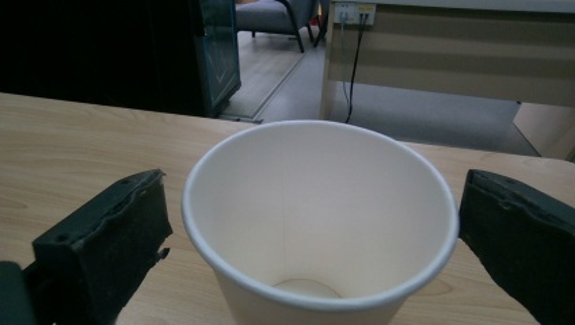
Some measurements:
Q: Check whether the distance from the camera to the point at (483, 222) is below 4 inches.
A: yes
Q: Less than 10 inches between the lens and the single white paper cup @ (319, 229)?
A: yes
